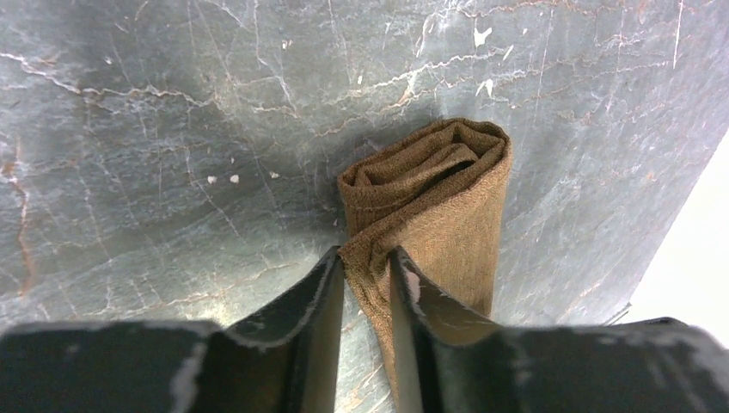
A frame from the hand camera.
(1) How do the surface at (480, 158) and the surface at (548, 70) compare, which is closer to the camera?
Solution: The surface at (480, 158) is closest.
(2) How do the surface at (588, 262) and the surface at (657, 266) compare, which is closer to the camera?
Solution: The surface at (588, 262) is closest.
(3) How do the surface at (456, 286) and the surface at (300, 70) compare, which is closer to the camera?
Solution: The surface at (300, 70) is closest.
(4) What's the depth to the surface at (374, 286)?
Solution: The depth is 6in.
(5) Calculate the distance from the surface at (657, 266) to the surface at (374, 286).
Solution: Just about 28in.
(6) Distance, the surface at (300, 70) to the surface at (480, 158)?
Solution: I get 3in.
